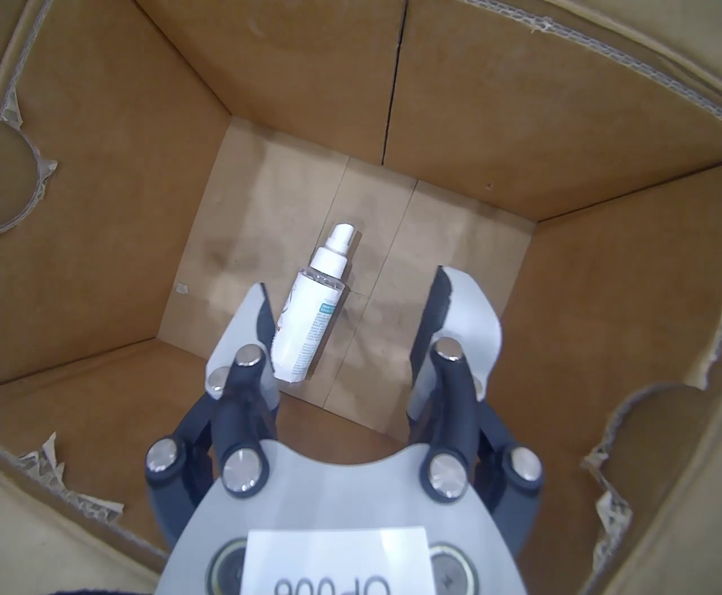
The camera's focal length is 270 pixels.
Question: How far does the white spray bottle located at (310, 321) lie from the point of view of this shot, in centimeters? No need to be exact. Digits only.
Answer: 21

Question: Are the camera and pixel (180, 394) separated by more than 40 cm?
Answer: no

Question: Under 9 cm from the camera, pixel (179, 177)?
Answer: no

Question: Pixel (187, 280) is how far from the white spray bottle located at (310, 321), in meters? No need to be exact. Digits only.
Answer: 0.13

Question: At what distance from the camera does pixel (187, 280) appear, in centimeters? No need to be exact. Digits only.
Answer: 24

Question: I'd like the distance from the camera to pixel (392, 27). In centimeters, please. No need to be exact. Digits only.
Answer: 10

